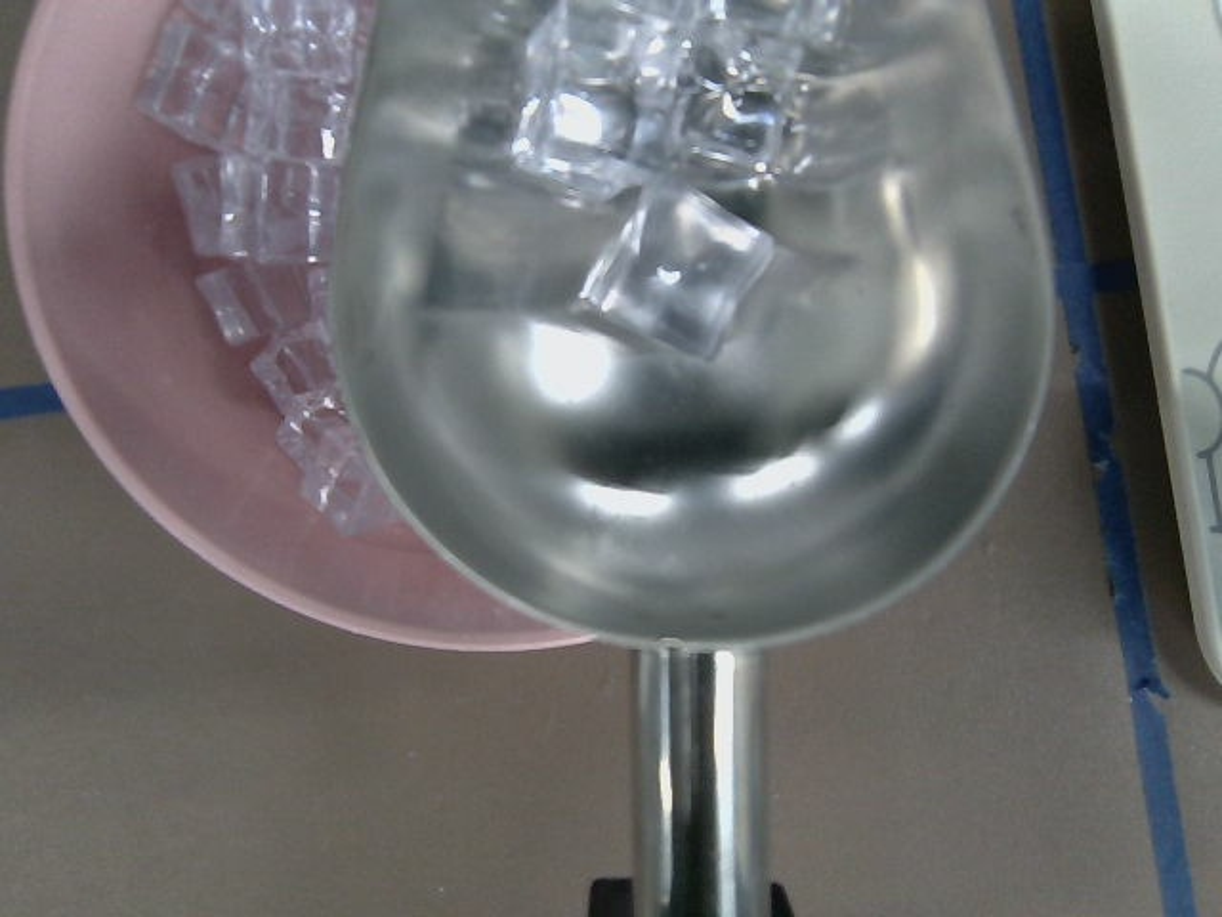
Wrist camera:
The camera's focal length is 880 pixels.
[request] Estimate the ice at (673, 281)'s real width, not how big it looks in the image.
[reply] About 2.0 centimeters.
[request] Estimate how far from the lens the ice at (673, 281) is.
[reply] About 13.5 centimeters.
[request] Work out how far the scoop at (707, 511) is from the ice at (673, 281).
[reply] About 3.6 centimeters.
